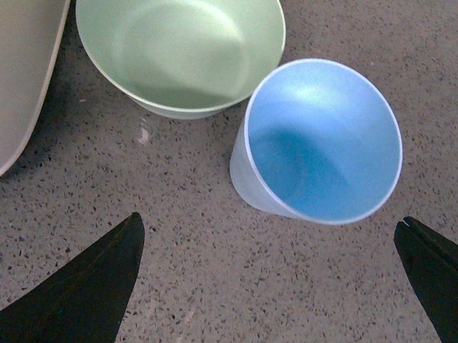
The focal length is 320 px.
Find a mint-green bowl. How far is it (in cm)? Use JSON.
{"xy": [187, 38], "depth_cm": 22.4}
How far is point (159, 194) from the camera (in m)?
0.197
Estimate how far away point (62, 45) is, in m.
0.203
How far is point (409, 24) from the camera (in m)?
0.289
